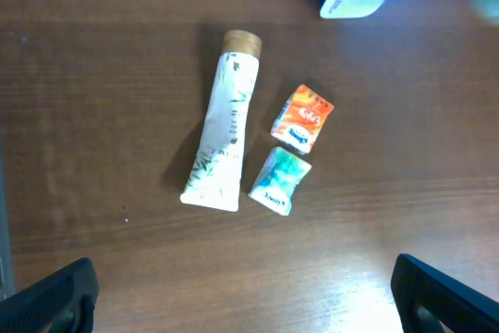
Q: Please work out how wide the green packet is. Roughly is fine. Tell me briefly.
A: About 2 in.
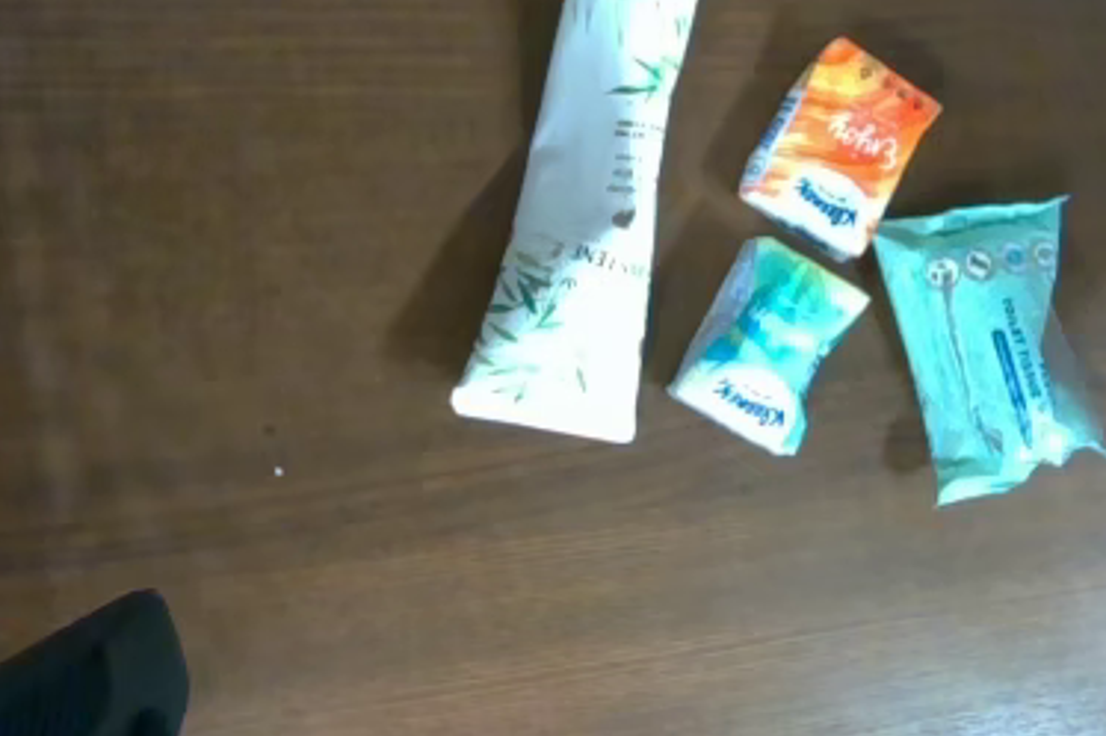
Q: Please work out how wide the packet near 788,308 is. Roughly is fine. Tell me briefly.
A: About 2 in.
